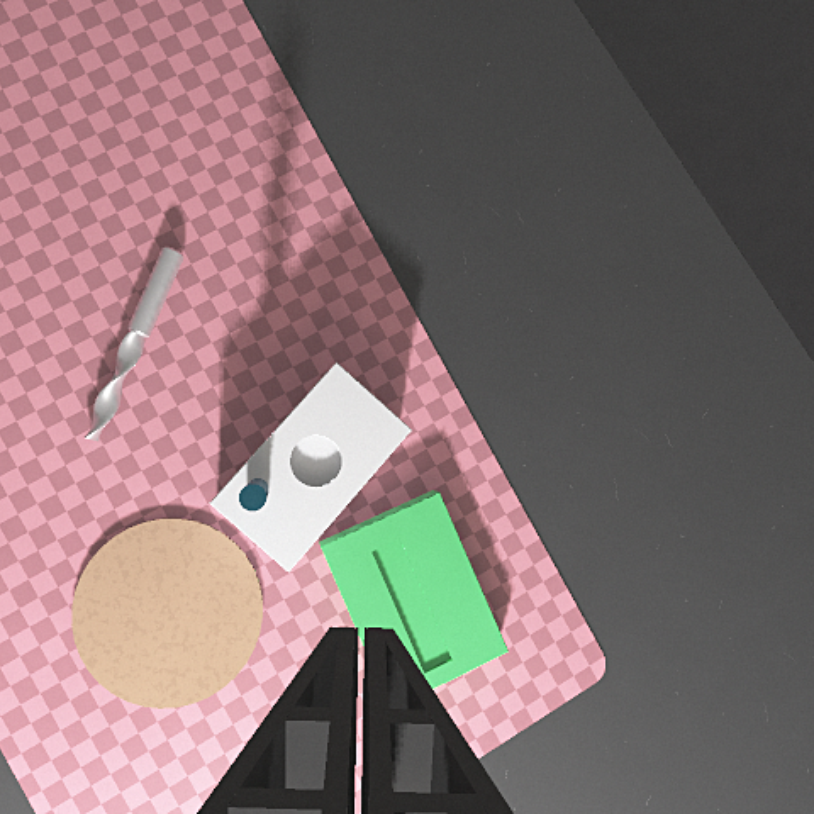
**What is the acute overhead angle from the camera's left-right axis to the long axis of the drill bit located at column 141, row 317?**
69 degrees

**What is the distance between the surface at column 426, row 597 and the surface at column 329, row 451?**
100 millimetres

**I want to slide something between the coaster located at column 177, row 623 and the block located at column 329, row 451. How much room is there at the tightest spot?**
12 millimetres

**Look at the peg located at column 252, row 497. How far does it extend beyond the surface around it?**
58 millimetres

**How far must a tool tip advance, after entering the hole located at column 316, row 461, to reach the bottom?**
7 millimetres

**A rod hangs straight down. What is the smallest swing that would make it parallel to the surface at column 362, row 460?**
90 degrees

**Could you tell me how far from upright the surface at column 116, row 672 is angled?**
90 degrees

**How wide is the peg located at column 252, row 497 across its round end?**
12 millimetres

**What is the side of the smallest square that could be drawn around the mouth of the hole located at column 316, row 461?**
27 millimetres

